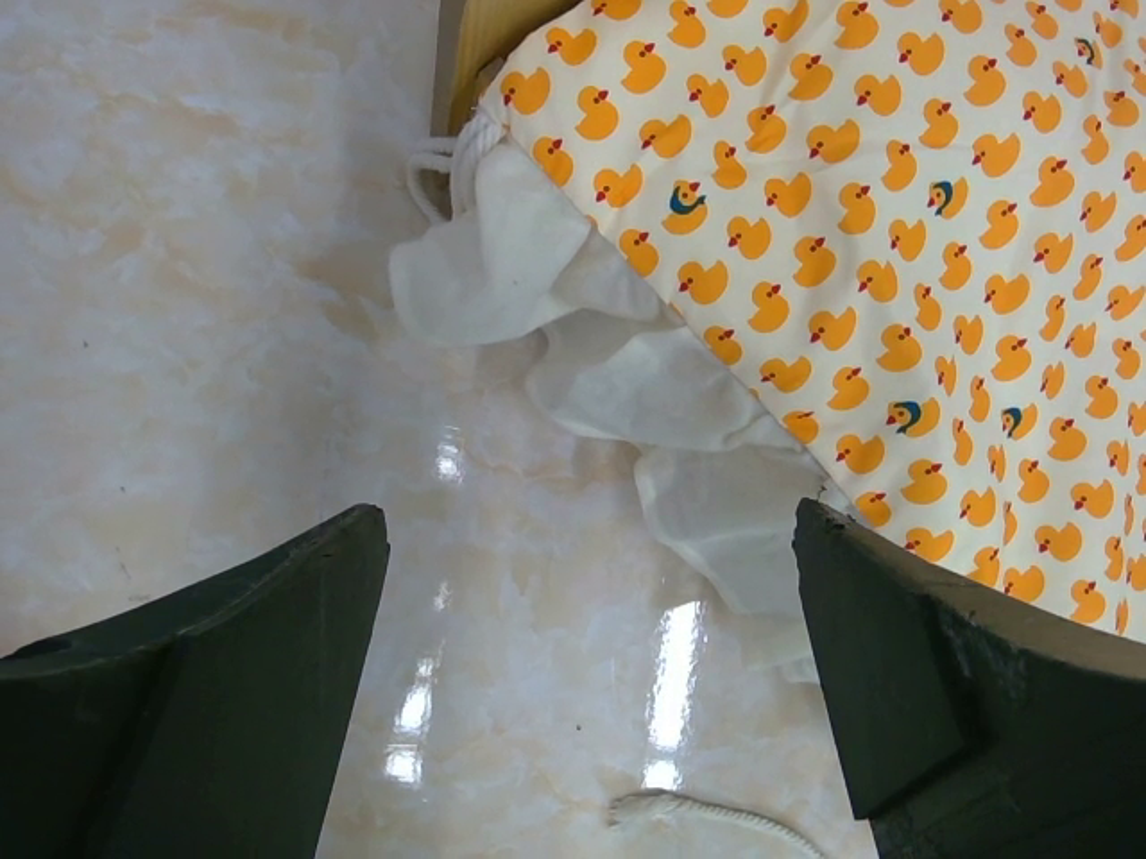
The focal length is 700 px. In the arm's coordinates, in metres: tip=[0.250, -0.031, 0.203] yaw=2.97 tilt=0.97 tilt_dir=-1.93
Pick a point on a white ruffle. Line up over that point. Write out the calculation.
White ruffle: pixel (591, 358)
Going straight down, the gripper lands at: (487, 501)
Error right in the picture ≈ 0.031 m
Error up in the picture ≈ 0.056 m
Picture right, in the arm's axes = (cos(yaw), sin(yaw)) = (cos(2.97), sin(2.97)) = (-0.985, 0.171)
Picture up, in the arm's axes = (-sin(yaw), cos(yaw)) = (-0.171, -0.985)
Move = error right * picture right + error up * picture up = 0.031 * (-0.985, 0.171) + 0.056 * (-0.171, -0.985) = (-0.040, -0.050) m
Target = tip + move = (0.250, -0.031) + (-0.040, -0.050) = (0.210, -0.081) m
Length of the move = sqrt((-0.040)^2 + (-0.050)^2) = 0.064 m
Lined up before moving (within 0.02 m)? 0.064 >= 0.02, so no
